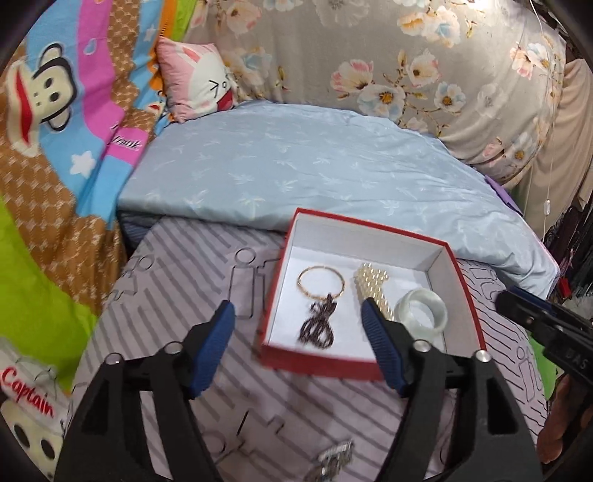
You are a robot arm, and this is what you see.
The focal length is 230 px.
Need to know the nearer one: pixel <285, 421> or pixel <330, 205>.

pixel <285, 421>

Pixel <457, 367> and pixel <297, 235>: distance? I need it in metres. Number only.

0.268

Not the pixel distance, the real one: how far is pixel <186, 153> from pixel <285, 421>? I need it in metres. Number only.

0.515

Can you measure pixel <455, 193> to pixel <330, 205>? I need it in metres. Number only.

0.454

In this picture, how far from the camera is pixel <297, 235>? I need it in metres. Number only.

0.315

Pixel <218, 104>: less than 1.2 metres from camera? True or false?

True.

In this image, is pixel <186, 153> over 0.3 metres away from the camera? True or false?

True.

